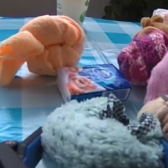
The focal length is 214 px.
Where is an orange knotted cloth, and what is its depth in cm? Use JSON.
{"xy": [44, 47], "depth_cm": 23.1}
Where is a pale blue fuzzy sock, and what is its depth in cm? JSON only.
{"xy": [98, 138], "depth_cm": 10.2}
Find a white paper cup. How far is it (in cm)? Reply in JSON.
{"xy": [73, 1], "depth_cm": 35.9}
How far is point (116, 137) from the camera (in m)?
0.103
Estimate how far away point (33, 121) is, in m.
0.188
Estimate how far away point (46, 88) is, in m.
0.236
